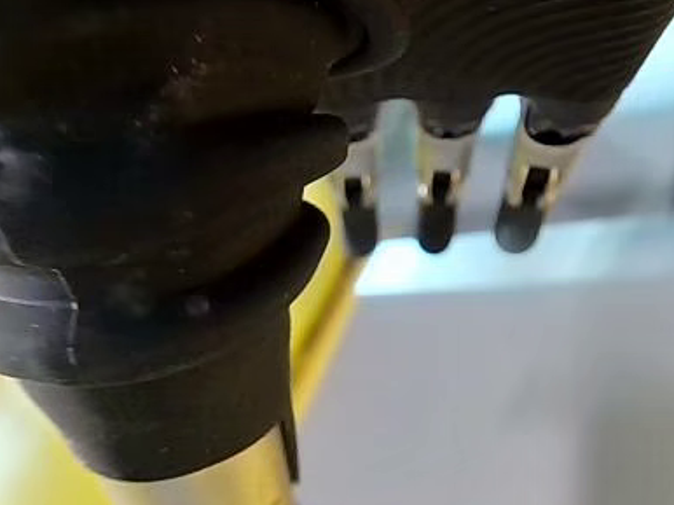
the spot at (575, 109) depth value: 10.8cm.
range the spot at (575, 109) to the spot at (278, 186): 7.4cm.
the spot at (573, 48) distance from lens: 8.9cm.
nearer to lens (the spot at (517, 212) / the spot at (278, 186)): The spot at (278, 186).
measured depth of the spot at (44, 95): 4.5cm.
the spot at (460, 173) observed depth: 17.1cm.
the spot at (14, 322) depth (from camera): 6.2cm.
